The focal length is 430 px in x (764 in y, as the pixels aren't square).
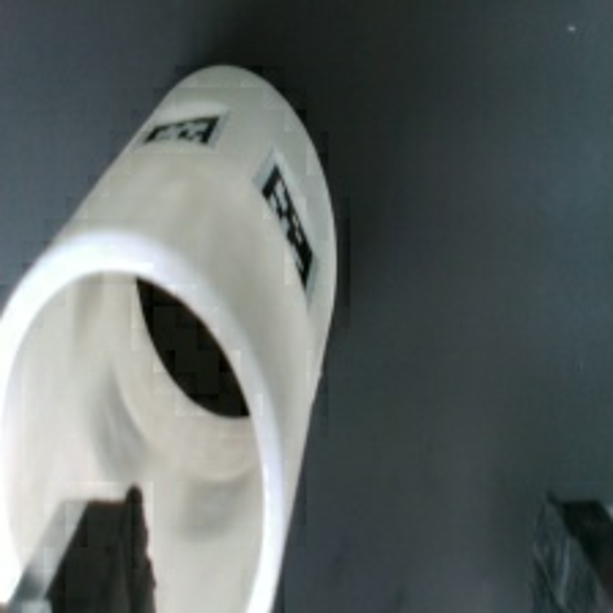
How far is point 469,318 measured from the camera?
183mm

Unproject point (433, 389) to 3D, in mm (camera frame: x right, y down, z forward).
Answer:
(54, 22, 189)

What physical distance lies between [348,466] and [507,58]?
0.12 meters

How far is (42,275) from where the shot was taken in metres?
0.08

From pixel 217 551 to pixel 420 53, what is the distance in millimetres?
124

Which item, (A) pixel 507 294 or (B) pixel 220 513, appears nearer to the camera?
(B) pixel 220 513

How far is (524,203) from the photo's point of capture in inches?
6.90

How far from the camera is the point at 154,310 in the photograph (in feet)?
0.60

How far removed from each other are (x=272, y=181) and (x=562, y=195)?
0.12 meters

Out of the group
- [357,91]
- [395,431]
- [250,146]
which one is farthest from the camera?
[395,431]

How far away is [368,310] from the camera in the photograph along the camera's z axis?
0.18 meters

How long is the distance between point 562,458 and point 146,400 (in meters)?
0.18

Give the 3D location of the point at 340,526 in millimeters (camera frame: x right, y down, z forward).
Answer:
(14, 59, 201)

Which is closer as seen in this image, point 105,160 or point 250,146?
point 250,146

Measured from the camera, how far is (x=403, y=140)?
17.2 cm

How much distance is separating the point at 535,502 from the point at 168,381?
16.5 cm

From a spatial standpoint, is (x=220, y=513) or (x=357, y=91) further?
(x=357, y=91)

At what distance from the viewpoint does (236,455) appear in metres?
0.16

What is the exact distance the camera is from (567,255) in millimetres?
178

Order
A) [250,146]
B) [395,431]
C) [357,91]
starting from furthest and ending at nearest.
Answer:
[395,431] > [357,91] > [250,146]

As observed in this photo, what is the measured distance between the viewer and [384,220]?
0.18 m

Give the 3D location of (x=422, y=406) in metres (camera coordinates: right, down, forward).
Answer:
(0.049, 0.026, 0.190)

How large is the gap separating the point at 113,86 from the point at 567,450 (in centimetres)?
21.0
